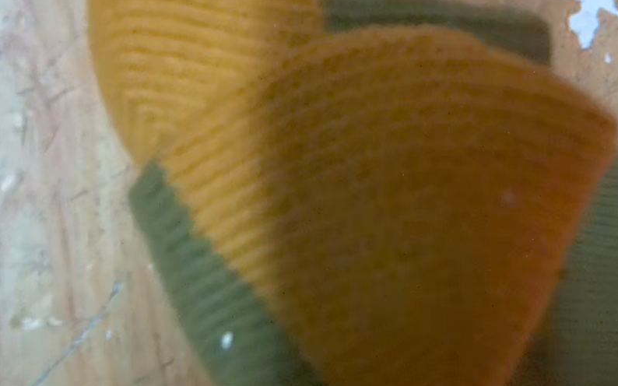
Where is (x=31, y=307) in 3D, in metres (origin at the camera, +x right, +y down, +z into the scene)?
(-0.047, 0.017, 0.100)

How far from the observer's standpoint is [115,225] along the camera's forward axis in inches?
3.94

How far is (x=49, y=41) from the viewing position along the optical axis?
0.297 feet

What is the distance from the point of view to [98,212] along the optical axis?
0.10 meters

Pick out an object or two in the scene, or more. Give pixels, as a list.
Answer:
- olive-green sock (394,216)

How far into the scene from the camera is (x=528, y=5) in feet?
0.36

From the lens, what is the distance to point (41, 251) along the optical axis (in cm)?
9.9

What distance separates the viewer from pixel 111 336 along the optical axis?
10.5 cm

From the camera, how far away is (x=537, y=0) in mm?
109

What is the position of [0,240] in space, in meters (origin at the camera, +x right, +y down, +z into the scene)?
(-0.052, 0.006, 0.097)

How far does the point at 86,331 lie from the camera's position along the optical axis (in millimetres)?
104
